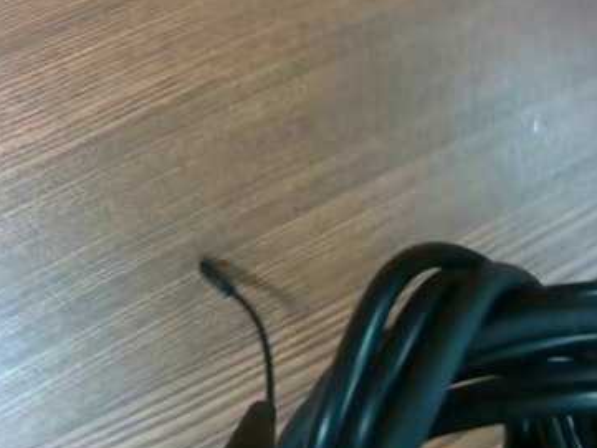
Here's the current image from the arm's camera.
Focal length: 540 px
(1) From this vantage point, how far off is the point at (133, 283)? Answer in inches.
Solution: 10.2
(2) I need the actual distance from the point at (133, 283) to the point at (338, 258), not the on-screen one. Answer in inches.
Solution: 4.0
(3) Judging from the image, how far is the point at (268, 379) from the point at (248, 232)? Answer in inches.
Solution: 2.9
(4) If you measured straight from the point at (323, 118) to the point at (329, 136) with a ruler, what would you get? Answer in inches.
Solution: 0.4
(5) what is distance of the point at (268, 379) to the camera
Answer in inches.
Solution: 10.4
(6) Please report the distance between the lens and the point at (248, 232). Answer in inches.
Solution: 10.5
